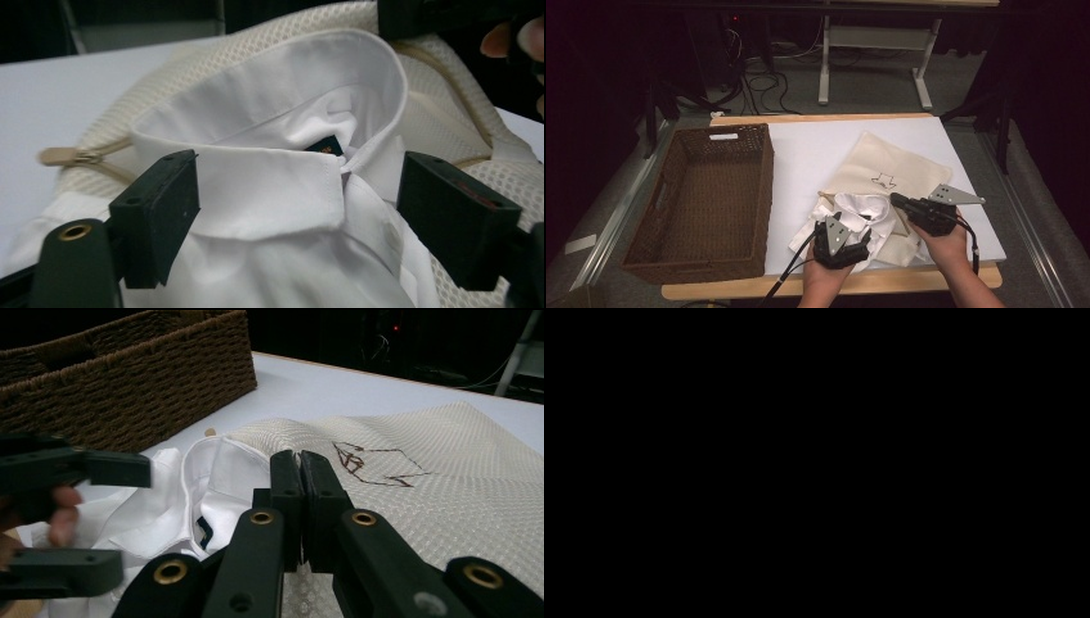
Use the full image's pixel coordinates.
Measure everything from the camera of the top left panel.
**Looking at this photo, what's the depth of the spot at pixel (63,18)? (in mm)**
1272 mm

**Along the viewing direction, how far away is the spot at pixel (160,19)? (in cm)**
144.7 cm

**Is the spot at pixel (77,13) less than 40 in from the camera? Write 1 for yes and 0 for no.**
0

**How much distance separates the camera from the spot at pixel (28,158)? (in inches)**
8.7 in

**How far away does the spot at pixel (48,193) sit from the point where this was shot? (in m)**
0.195 m

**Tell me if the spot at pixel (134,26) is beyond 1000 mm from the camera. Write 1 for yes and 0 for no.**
1

